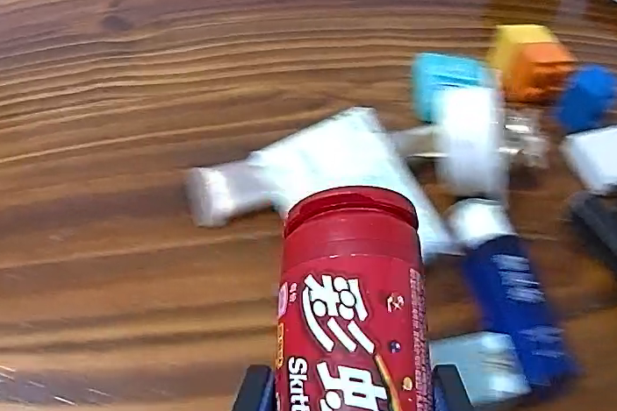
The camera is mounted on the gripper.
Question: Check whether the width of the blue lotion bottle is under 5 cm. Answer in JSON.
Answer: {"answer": true}

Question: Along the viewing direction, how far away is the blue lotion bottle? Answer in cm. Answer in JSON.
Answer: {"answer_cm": 20.2}

